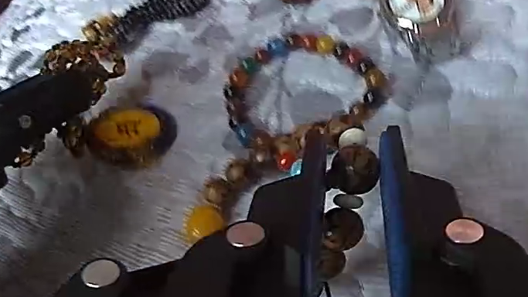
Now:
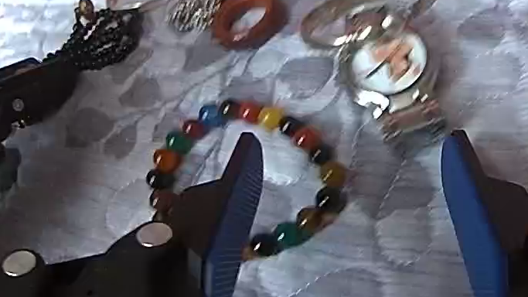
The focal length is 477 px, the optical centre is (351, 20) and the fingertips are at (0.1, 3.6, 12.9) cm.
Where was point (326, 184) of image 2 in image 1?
[370, 87]
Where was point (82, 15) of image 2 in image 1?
out of view
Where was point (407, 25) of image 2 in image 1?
out of view
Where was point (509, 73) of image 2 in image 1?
[505, 14]
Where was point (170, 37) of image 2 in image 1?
out of view
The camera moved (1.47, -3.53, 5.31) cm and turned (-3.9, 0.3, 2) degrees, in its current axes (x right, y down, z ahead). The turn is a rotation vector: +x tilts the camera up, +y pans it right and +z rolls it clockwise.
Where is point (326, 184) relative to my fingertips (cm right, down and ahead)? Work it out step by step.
In image 1: (370, 87)
Lens distortion: small
With the camera's turn undone = (370, 87) rotated by (3.9, -0.3, -2) degrees = (369, 53)
Disparity in y = 53 − 184 = -131 px
Pixels from centre = 53 − 20 = 33 px
Depth = (focal length × move down − pixels from centre × move ahead) ÷ disparity = (477 × (-3.53) − 33 × 5.31) ÷ (-131) = (-1683.81 − 175.23) ÷ (-131) = -1859.04 ÷ (-131) = 14.2 cm
Right of the camera ≈ -0.8 cm
Down from the camera ≈ 5.1 cm
From the fingertips = (right, down, depth) − fingertips = (-0.8, 5.1, 14.2) − (0.1, 3.6, 12.9) = (-0.9, 1.5, 1.3) cm
Between the fingers? maybe
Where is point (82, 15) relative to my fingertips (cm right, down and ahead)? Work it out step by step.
In image 1: out of view, so can't triangulate
Estimated depth ≈ 20.7 cm
Right of the camera ≈ -13.2 cm
Down from the camera ≈ -0.2 cm
From the fingertips = (right, down, depth) − fingertips = (-13.2, -0.2, 20.7) − (0.1, 3.6, 12.9) = (-13.3, -3.8, 7.8) cm
Between the fingers? no
